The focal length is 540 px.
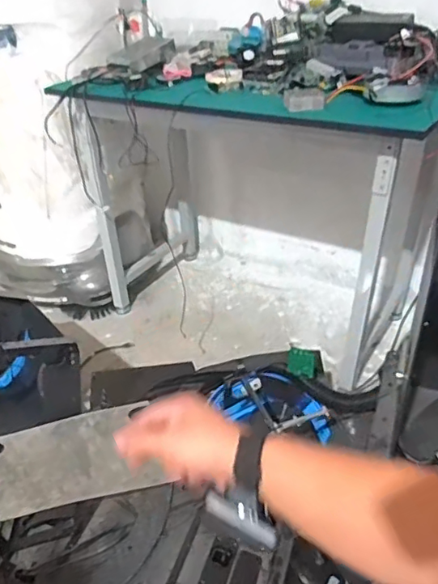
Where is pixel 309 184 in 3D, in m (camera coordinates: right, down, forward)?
(0.300, -0.354, 1.859)

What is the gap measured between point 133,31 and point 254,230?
775 mm

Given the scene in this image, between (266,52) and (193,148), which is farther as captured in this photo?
(193,148)

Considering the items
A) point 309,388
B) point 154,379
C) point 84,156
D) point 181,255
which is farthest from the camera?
point 181,255

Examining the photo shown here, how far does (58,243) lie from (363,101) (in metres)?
1.03

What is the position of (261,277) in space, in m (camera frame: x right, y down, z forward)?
(0.155, -0.046, 2.030)

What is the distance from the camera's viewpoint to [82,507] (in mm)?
880

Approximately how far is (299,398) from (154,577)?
20.33 inches

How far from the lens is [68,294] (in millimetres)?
1809

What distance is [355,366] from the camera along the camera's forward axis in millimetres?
1495

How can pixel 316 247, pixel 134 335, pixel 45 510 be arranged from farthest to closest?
pixel 316 247
pixel 134 335
pixel 45 510

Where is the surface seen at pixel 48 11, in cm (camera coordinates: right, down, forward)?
(-47.1, -76.2, 153.3)

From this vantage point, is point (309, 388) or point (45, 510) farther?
point (309, 388)

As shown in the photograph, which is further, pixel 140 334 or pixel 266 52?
pixel 140 334

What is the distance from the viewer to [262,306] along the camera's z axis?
185.3 centimetres

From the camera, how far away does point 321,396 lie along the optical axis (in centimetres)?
120.9

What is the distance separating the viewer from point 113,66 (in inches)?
58.85

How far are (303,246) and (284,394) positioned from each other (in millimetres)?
893

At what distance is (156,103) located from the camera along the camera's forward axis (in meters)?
1.32

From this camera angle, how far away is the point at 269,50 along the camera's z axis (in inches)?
56.06

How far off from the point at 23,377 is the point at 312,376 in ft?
2.41

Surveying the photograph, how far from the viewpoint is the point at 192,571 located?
2.766ft

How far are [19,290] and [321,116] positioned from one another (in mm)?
1175
